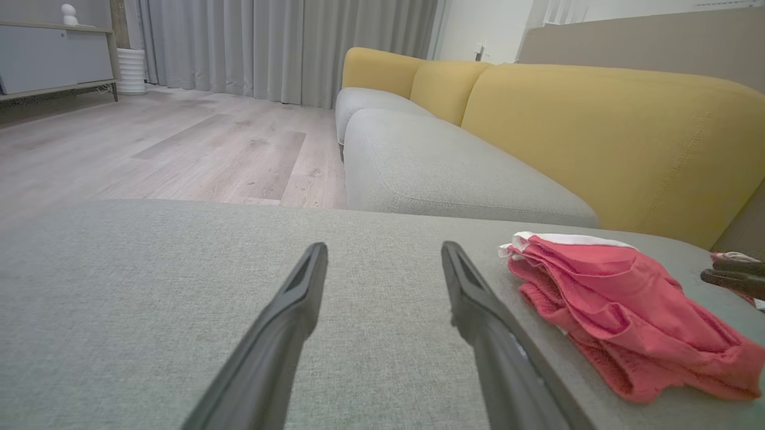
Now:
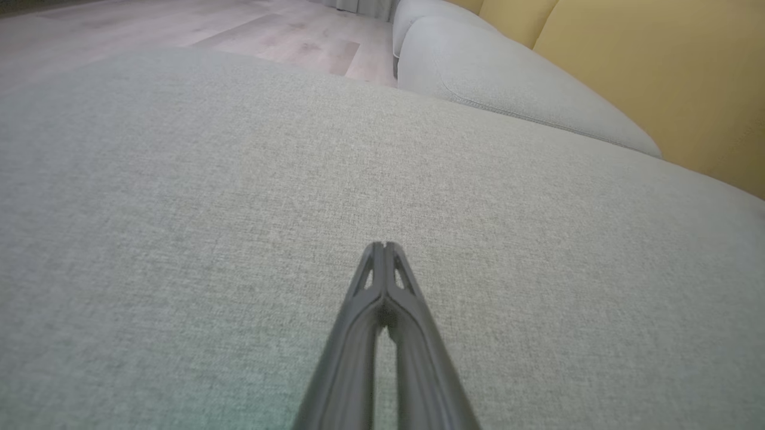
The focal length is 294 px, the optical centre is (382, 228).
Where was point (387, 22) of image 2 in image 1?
[330, 110]
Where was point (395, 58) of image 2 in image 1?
[341, 145]
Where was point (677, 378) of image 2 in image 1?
out of view
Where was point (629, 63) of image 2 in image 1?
[546, 134]
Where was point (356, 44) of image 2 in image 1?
[303, 134]
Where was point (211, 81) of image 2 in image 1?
[118, 263]
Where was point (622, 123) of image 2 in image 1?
[554, 193]
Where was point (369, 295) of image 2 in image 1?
on the gripper
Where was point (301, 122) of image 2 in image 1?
[218, 310]
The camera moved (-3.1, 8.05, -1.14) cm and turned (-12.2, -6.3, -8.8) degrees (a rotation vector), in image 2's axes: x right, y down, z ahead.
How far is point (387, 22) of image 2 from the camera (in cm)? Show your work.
Match in image 1: (330, 110)
Lens distortion: small
Without the rotation = (330, 110) rotated by (12.2, 6.3, 8.8) degrees = (384, 26)
Shift in y = 26 - 22 = 4 px, too small to triangulate
Estimated depth ~ 296.9 cm
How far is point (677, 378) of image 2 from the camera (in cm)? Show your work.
Match in image 1: out of view, so can't triangulate
Estimated depth ~ 14.1 cm
